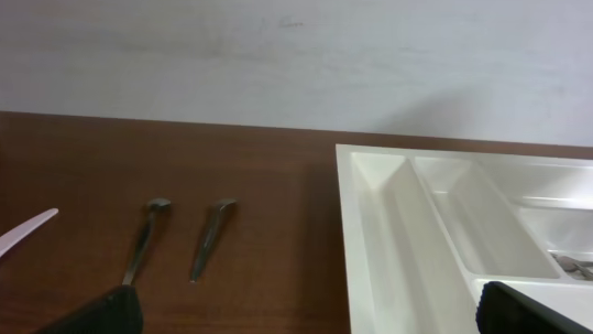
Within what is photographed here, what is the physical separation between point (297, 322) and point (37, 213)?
1.026 feet

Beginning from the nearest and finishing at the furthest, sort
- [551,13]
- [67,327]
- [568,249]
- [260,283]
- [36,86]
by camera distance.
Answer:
[67,327], [260,283], [568,249], [551,13], [36,86]

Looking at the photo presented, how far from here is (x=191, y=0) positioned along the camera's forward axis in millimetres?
545

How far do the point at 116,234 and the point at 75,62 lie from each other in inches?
14.37

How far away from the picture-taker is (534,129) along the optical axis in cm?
61.1

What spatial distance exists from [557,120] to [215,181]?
58.6cm

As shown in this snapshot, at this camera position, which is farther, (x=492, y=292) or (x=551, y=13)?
(x=551, y=13)

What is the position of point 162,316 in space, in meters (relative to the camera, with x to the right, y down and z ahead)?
(-0.108, 0.121, 0.289)

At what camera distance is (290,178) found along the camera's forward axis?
0.48 metres

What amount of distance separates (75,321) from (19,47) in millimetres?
683

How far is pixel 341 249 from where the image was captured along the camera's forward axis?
1.195 ft

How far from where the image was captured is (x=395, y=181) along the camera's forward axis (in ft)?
1.48

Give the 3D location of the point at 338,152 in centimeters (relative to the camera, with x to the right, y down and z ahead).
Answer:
(5.3, -1.8, 45.1)

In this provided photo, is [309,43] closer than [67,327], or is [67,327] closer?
[67,327]

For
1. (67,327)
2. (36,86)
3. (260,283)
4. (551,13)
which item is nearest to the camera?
(67,327)

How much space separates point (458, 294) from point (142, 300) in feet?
0.85

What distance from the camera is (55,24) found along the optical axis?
569mm

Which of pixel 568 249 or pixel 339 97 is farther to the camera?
pixel 339 97

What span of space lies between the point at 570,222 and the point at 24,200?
0.60 metres

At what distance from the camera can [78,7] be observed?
0.56 m

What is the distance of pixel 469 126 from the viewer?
2.015 ft

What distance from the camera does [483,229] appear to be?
0.38 m

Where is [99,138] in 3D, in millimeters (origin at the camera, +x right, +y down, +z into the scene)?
(-304, -44, 565)
